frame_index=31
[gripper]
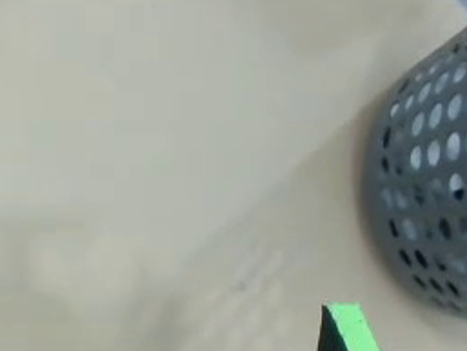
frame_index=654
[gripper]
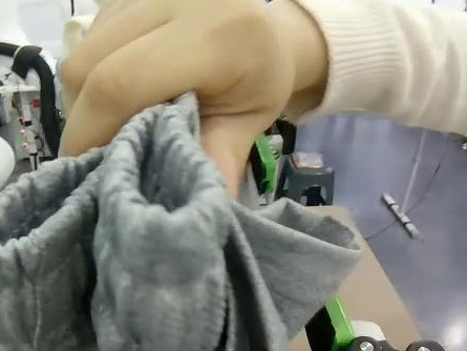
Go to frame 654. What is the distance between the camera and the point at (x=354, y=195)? Around 267.9 cm.
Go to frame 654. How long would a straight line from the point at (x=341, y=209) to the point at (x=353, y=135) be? 291.2 cm or so.
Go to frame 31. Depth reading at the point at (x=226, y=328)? 41.2 cm or so.
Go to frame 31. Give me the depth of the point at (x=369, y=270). It's about 45.2 cm away.
